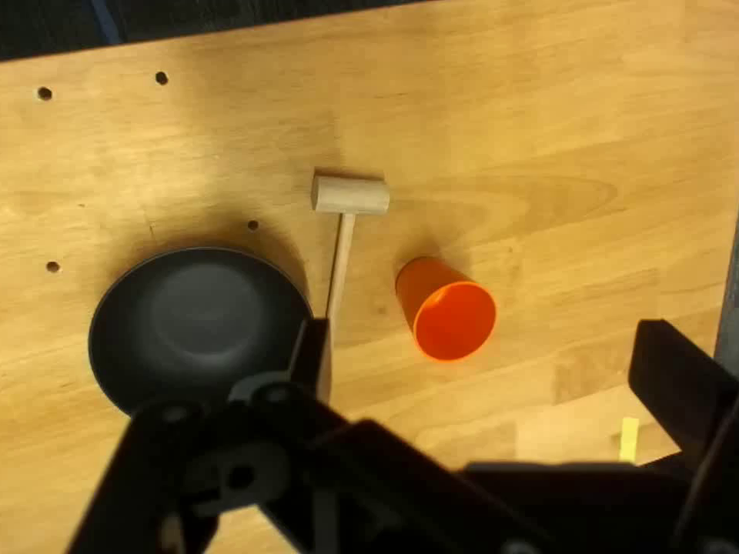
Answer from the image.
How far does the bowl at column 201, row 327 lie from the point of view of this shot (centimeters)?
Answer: The camera is 51.0 cm from the bowl at column 201, row 327.
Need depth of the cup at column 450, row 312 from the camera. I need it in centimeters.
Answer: Looks like 54.7 cm.
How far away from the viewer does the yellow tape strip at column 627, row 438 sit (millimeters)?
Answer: It's about 734 mm away.
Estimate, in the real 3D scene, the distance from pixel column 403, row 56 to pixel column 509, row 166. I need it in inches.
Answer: Looks like 5.7 in.
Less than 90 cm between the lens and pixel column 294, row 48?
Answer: yes
